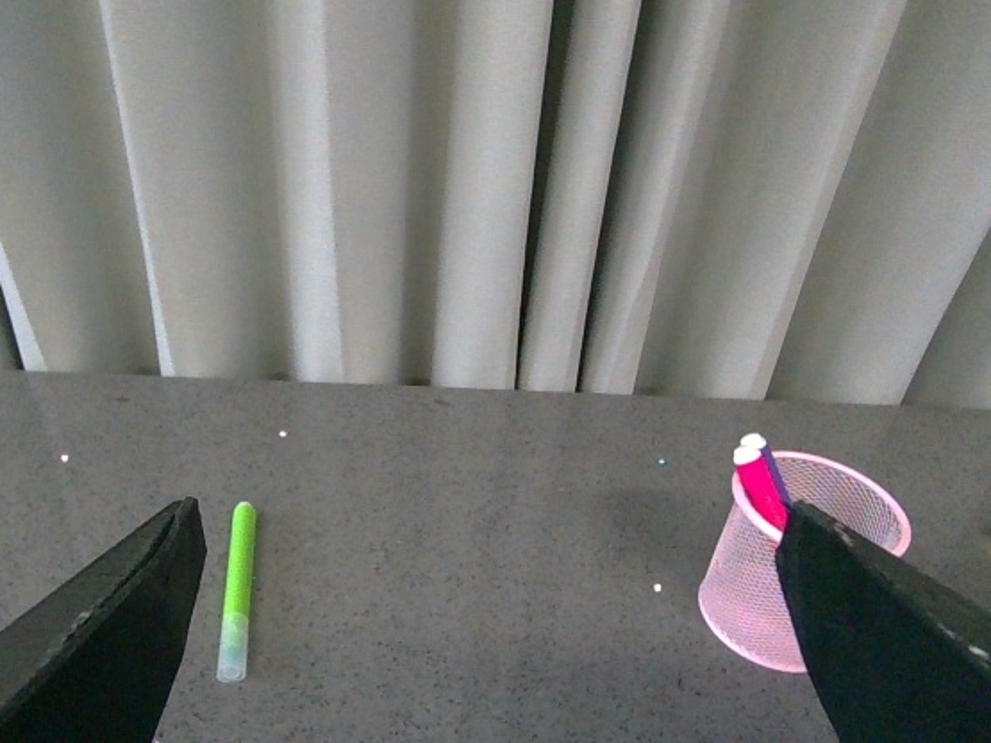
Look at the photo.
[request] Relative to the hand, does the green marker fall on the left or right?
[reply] left
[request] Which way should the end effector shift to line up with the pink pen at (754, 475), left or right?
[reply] right
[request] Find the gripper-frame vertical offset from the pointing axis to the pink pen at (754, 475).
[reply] down 17.8 cm
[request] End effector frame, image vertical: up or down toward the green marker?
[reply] down
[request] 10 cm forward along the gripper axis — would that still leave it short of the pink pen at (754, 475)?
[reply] yes
